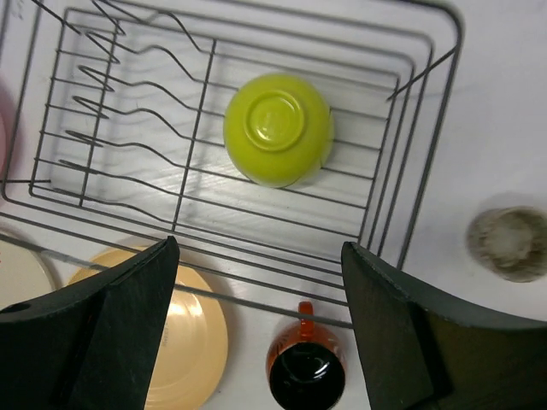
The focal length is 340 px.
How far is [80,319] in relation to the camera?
0.075 m

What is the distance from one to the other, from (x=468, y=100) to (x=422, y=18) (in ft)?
0.324

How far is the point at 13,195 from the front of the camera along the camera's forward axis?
39.6 centimetres

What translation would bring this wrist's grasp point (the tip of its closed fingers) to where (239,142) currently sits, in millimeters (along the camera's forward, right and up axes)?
(149, -23, 75)

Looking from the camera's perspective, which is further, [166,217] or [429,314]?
[166,217]

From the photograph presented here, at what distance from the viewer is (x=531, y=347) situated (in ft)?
0.146

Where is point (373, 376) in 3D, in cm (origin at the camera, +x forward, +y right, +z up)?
(10.3, 3.2, -5.3)

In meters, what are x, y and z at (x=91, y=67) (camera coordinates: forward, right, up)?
(0.381, -0.207, 0.161)

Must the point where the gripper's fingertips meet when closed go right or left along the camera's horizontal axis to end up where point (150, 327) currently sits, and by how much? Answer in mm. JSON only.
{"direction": "left", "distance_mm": 37}

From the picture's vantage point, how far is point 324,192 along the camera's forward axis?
0.362 meters

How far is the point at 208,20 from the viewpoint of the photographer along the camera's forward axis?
0.364m

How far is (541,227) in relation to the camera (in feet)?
1.045

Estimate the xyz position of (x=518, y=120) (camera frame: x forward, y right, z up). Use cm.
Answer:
(34.2, 25.4, 8.9)

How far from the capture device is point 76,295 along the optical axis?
0.275 ft

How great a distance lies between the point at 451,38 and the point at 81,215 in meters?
0.452

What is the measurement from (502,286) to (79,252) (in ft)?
1.549

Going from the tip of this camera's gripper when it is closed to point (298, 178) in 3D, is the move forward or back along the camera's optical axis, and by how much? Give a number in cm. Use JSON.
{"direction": "forward", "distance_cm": 16.9}

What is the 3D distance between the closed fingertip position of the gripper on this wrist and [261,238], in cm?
22.2

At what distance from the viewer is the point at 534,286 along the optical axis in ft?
1.133

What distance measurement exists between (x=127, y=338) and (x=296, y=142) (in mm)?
218

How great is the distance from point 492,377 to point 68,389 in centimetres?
8.3

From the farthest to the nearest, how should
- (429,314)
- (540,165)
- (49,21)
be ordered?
(49,21) > (540,165) > (429,314)

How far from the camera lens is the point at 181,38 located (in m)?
0.369

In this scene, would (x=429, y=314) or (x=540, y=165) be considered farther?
(x=540, y=165)

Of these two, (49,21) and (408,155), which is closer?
(408,155)

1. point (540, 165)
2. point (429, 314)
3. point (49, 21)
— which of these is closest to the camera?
point (429, 314)

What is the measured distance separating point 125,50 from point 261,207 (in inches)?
9.27
